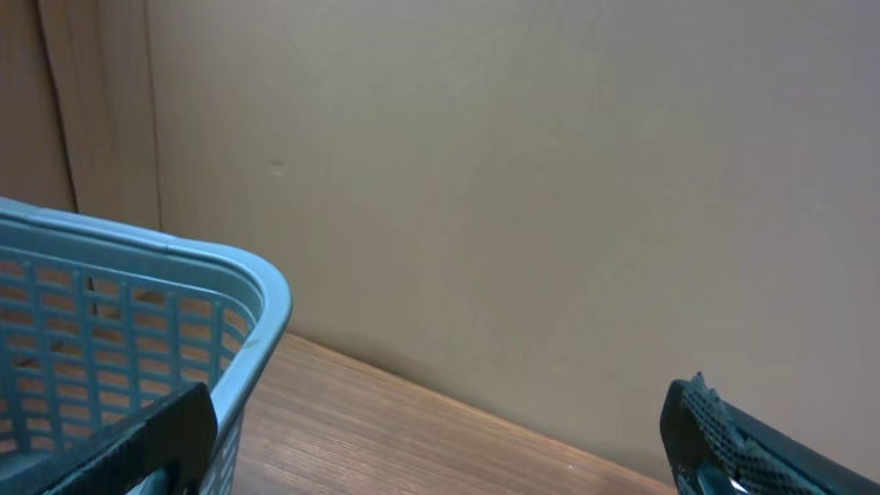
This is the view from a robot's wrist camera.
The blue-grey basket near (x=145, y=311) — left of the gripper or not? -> yep
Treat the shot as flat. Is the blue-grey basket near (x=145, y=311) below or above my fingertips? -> In the shot, the blue-grey basket near (x=145, y=311) is above the fingertips.
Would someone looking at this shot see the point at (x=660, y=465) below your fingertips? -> Yep.
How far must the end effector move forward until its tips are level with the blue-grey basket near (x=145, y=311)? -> 212 mm from the fingertips.
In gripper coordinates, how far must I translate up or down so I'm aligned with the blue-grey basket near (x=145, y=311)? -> The gripper should go 120 mm down.
